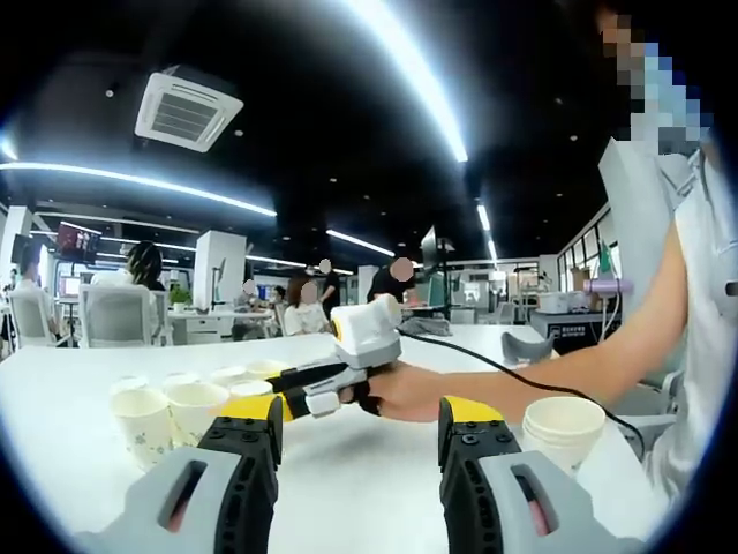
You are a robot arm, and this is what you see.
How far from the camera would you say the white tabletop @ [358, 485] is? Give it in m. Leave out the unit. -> 0.18
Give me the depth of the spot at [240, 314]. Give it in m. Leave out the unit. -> 3.07
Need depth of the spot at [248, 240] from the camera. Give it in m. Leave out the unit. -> 5.63
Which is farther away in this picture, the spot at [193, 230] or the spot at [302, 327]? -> spot at [193, 230]
